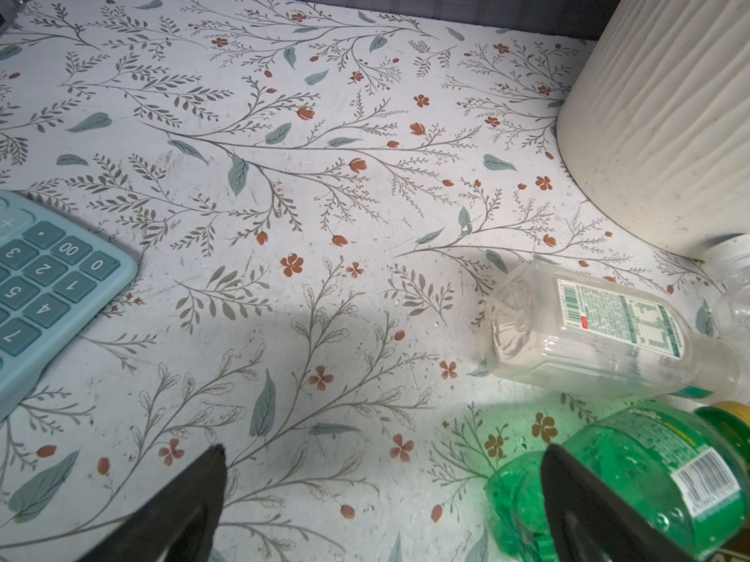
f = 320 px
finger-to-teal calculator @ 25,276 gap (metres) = 0.236
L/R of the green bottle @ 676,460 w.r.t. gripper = right
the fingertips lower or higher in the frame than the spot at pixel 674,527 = higher
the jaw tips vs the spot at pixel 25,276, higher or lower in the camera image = lower
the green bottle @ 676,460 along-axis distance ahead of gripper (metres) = 0.032
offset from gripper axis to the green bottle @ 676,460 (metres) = 0.135 to the right; 0.045 down
